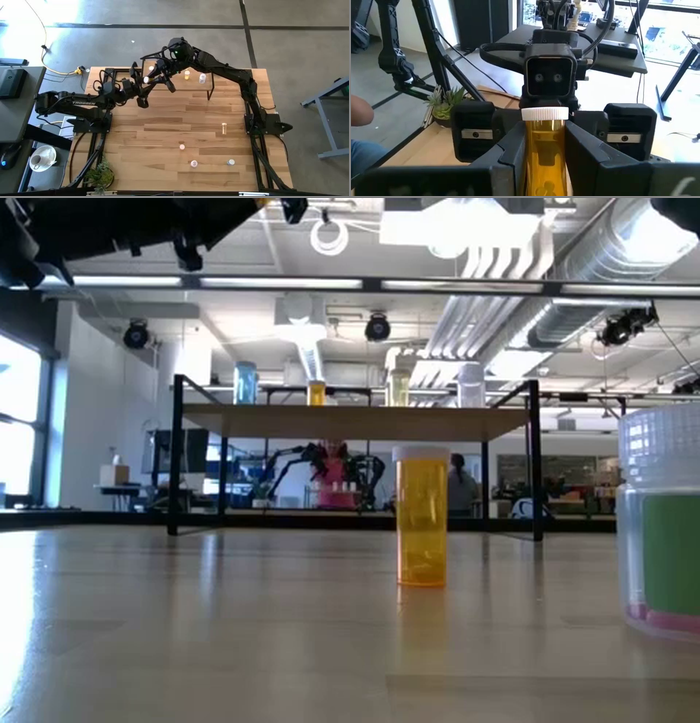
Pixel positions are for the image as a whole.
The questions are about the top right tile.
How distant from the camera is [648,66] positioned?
2898 millimetres

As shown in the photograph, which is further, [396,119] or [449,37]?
[449,37]

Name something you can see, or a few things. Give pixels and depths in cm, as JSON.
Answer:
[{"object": "cap", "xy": [545, 113], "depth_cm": 9.5}]

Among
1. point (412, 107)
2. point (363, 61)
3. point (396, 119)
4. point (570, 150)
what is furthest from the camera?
point (363, 61)

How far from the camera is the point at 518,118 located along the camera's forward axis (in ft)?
0.533

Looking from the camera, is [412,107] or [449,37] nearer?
[412,107]

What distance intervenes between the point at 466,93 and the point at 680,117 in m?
2.379

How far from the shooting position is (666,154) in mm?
537

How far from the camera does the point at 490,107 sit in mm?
157

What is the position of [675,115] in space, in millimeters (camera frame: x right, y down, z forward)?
(1683, 196, 2000)

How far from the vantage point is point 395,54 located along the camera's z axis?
67.9 centimetres

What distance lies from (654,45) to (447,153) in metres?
3.553

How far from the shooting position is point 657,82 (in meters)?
2.489

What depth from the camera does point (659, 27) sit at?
109.54 inches

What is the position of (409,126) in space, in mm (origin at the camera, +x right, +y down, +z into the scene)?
(-1169, 285, 1711)

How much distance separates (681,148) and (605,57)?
153.7cm

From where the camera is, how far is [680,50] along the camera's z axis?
2858mm

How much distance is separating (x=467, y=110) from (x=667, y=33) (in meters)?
3.630
